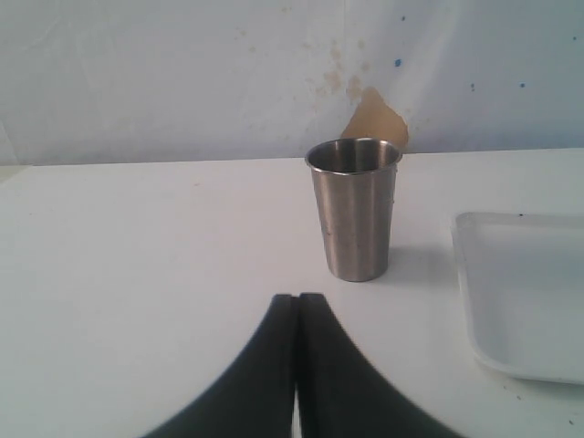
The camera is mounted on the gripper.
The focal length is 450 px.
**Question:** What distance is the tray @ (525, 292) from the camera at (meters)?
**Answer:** 0.392

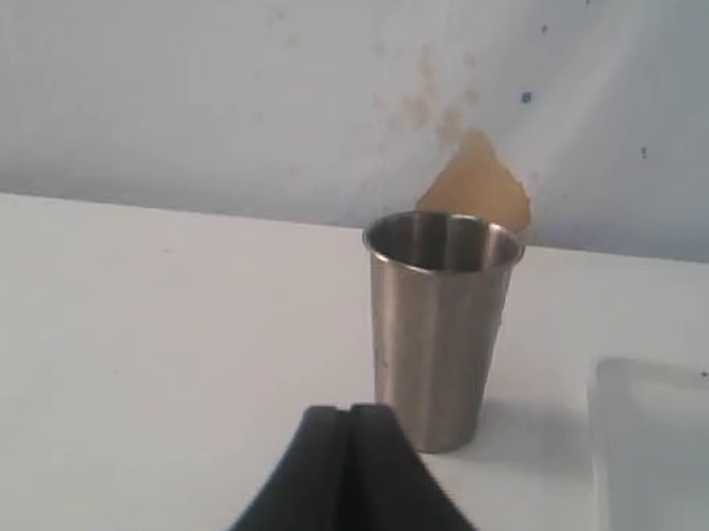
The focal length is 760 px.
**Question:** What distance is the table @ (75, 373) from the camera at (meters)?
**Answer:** 0.502

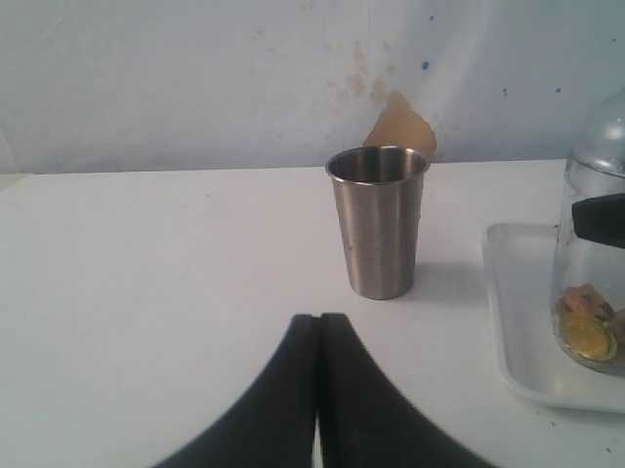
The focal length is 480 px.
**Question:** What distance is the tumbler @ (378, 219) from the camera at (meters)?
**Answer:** 0.371

